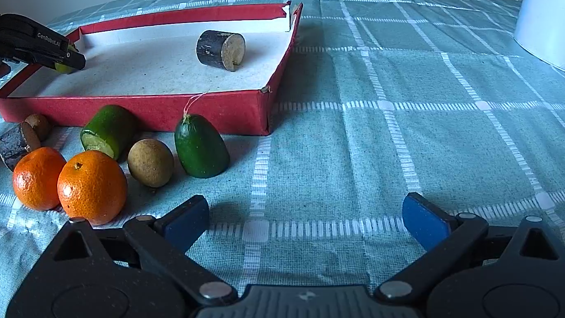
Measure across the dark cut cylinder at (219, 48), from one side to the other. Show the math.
True size ≈ 3.3 cm
Opposite edges: (215, 67), (224, 31)
Size in the image = √((224 − 215)² + (67 − 31)²) = 37 px
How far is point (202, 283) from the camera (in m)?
0.058
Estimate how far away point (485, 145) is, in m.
0.192
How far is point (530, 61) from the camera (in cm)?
31.3
